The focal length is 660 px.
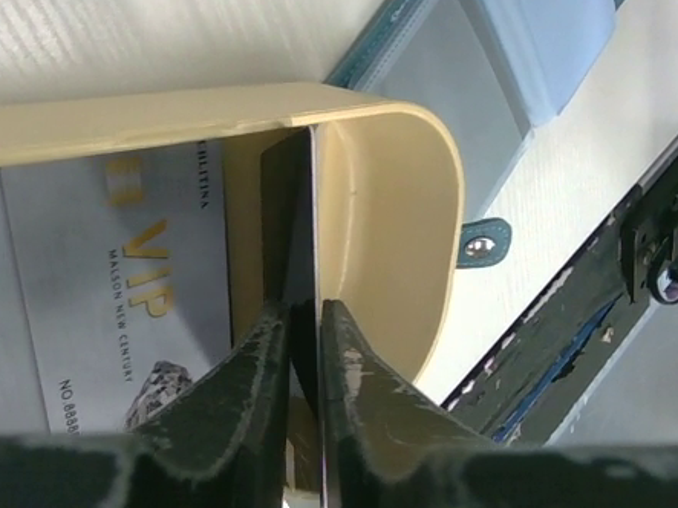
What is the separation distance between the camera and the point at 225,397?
0.288ft

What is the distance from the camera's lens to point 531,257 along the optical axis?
33.4 cm

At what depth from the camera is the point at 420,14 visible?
0.675ft

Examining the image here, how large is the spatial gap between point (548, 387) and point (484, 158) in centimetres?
19.2

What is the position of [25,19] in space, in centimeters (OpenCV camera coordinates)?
(-6.6, -5.0, 13.4)

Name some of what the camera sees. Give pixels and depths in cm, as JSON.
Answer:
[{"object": "pale VIP credit card", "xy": [114, 273], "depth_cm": 15.5}, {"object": "dark credit card", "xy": [293, 202], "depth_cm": 14.3}]

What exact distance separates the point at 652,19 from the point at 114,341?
1.033 ft

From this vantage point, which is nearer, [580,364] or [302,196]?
[302,196]

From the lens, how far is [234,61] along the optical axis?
0.17m

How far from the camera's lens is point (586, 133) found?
0.33m

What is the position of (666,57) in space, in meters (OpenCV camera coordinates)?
(0.181, -0.109, 0.368)

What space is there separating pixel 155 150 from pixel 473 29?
4.98 inches

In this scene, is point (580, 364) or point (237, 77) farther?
point (580, 364)

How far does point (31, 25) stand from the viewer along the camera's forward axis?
0.14 metres

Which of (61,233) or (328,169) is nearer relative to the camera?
(61,233)

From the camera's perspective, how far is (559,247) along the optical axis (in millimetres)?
353

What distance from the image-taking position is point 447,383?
31.7 cm

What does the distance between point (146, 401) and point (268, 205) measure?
0.06 m
